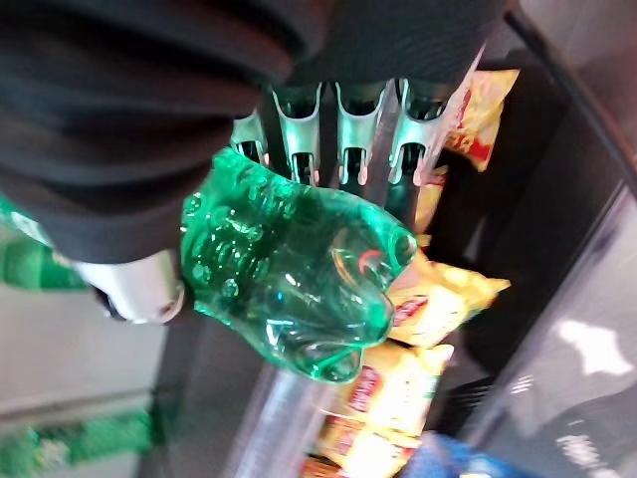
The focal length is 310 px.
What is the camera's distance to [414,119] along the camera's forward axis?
0.120 metres

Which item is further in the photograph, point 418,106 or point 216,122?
point 418,106

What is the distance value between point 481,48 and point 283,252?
0.082m

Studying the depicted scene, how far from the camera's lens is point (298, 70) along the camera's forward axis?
0.076 metres

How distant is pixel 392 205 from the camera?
6.95 inches

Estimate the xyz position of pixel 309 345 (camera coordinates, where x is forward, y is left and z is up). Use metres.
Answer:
(0.113, -0.002, -0.033)

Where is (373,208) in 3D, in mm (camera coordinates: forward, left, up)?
(120, -27, 17)

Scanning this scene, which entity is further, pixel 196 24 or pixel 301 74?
pixel 301 74

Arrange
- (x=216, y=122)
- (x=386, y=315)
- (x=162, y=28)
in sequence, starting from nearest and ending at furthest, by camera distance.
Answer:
1. (x=162, y=28)
2. (x=216, y=122)
3. (x=386, y=315)

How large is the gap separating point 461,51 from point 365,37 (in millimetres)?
23

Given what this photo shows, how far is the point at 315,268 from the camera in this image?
11.2cm

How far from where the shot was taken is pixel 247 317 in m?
0.119

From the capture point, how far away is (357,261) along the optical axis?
0.365 ft

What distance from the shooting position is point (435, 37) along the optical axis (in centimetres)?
6.8

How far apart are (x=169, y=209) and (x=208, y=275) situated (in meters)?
0.060

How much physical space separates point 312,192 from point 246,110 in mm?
66

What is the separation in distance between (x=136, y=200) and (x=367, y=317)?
7.7cm

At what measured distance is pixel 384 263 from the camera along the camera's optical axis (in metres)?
0.113

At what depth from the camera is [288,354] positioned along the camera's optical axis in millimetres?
115

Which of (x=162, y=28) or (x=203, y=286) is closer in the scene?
(x=162, y=28)

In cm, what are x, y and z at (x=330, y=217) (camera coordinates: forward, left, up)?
(11.8, -1.0, 1.4)

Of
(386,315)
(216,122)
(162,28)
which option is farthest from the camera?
(386,315)

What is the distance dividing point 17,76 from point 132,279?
50 mm
